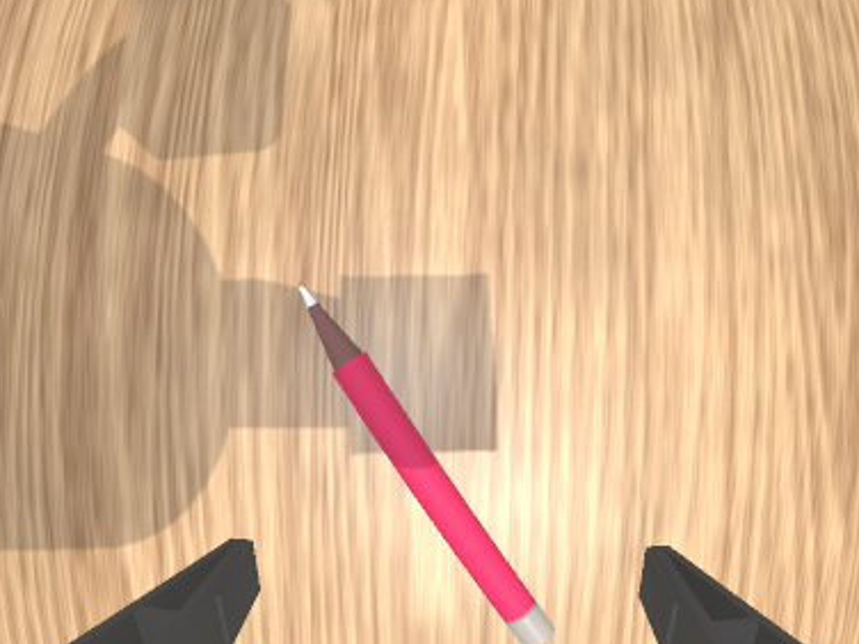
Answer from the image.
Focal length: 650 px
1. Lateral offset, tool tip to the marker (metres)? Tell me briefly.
0.008 m to the left to line up with the marker.
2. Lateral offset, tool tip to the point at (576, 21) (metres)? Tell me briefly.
0.043 m to the right to line up with the point at (576, 21).
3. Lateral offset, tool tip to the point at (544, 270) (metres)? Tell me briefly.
0.029 m to the right to line up with the point at (544, 270).
